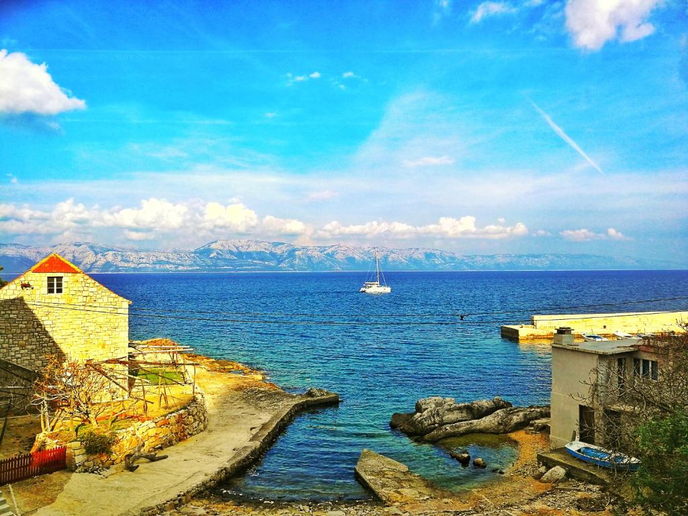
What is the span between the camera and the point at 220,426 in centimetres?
3112

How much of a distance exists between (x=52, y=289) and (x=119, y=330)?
4.80 metres

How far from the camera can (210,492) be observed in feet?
74.8

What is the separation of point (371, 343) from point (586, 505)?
50199 mm

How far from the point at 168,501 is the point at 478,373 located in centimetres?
3869

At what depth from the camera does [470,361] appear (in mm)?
57344

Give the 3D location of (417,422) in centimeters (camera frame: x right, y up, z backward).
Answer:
(525, -1177, -3362)

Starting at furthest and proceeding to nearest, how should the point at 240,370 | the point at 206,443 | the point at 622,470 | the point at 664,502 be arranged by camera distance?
the point at 240,370
the point at 206,443
the point at 622,470
the point at 664,502

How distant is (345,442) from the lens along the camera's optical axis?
32062 millimetres

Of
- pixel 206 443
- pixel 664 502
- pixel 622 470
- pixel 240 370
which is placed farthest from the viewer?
pixel 240 370

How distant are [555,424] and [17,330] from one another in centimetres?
3253

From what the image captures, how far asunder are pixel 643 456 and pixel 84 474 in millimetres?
22710

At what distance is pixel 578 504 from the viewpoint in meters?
20.4

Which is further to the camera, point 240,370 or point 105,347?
point 240,370

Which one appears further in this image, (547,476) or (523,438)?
(523,438)

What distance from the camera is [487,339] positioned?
7281cm

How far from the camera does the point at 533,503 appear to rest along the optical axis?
2105 centimetres

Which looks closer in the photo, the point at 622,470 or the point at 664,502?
the point at 664,502

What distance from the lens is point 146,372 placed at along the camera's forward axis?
3806 cm

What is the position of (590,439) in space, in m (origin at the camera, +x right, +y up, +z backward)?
(13.21, -9.69, -25.20)

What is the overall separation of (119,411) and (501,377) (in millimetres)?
37726

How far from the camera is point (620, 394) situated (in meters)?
21.3

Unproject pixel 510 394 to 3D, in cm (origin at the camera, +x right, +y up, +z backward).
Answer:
(1548, -1262, -4369)
